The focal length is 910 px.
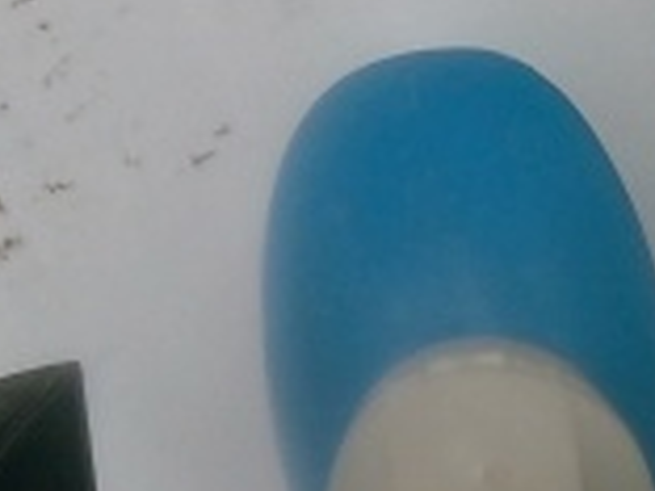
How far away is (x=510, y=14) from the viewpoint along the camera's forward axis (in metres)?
0.268

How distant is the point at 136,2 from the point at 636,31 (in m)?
0.146

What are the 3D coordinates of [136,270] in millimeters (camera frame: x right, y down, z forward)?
(-58, 8, 287)

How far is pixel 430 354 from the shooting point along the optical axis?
0.096 meters

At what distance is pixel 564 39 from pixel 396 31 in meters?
0.049

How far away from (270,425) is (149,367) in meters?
0.042

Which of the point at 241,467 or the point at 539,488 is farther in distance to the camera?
the point at 241,467

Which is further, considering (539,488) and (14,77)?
(14,77)

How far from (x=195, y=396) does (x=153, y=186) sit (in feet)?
0.217

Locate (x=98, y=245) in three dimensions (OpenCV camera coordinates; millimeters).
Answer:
(-70, 1, 288)

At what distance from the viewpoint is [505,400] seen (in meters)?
0.088

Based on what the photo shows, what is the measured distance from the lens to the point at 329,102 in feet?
0.864

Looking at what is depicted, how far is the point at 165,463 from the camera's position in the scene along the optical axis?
0.292 metres

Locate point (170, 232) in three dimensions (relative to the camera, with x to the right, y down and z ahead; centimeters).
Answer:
(-4.7, -0.3, 28.6)

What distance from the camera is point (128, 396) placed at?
291 mm

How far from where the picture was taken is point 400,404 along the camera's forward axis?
9.2 centimetres

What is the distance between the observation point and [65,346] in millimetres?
292

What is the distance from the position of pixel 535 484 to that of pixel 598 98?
0.205 metres

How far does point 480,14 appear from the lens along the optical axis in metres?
0.269

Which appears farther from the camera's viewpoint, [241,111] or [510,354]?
[241,111]

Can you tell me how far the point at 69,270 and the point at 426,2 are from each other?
0.442 ft
